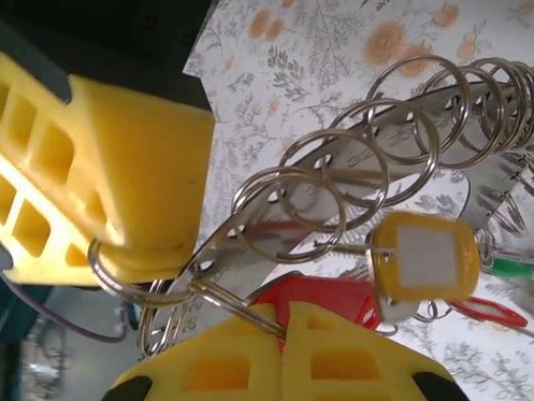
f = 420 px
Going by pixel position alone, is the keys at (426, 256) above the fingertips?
yes

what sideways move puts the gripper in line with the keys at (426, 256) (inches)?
1.4 right

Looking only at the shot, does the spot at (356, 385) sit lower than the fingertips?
yes

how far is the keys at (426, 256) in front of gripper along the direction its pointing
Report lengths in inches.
0.5

